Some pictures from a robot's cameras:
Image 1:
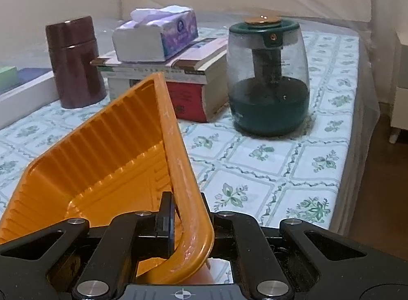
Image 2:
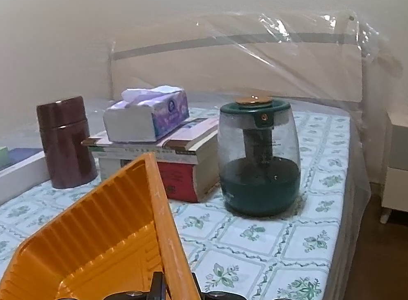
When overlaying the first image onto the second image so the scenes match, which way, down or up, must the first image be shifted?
Down

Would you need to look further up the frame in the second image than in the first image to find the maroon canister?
No

